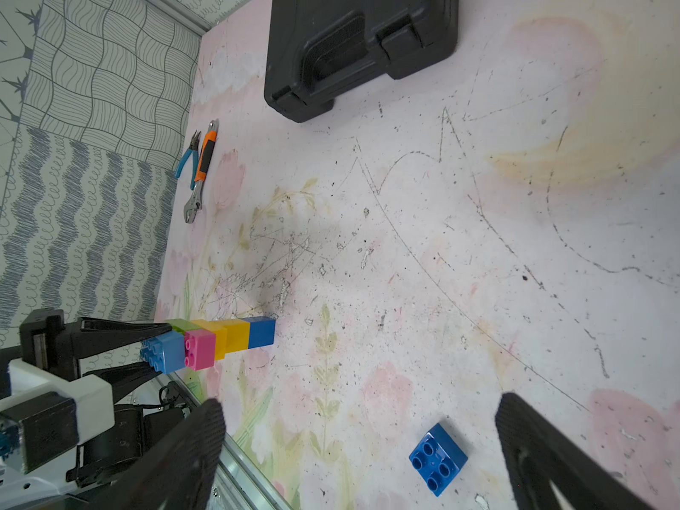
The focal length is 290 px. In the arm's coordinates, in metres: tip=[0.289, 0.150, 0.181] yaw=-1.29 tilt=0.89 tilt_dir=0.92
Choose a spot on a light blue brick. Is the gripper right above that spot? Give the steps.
Light blue brick: pixel (169, 351)
Where the gripper would land: (485, 356)
Gap right in the picture ≈ -0.268 m
Gap up in the picture ≈ -0.006 m
Picture right, in the arm's axes = (cos(yaw), sin(yaw)) = (cos(-1.29), sin(-1.29)) = (0.277, -0.961)
Picture up, in the arm's axes = (-sin(yaw), cos(yaw)) = (0.961, 0.277)
Move = gap right × picture right + gap up × picture up = -0.268 × (0.277, -0.961) + (-0.006) × (0.961, 0.277) = (-0.080, 0.256) m
Goal = tip + move = (0.289, 0.150) + (-0.080, 0.256) = (0.209, 0.406) m
Distance to move = √((-0.080)² + 0.256²) = 0.268 m
Lined up (within 0.02 m)? 0.268 ≥ 0.02, so no
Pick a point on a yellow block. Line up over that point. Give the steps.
Yellow block: pixel (225, 339)
Where the gripper would land: (485, 356)
Gap right in the picture ≈ -0.258 m
Gap up in the picture ≈ 0.003 m
Picture right, in the arm's axes = (cos(yaw), sin(yaw)) = (cos(-1.29), sin(-1.29)) = (0.277, -0.961)
Picture up, in the arm's axes = (-sin(yaw), cos(yaw)) = (0.961, 0.277)
Move = gap right × picture right + gap up × picture up = -0.258 × (0.277, -0.961) + 0.003 × (0.961, 0.277) = (-0.069, 0.249) m
Goal = tip + move = (0.289, 0.150) + (-0.069, 0.249) = (0.220, 0.399) m
Distance to move = √((-0.069)² + 0.249²) = 0.258 m
Lined up before the move (within 0.02 m)? 0.258 ≥ 0.02, so no
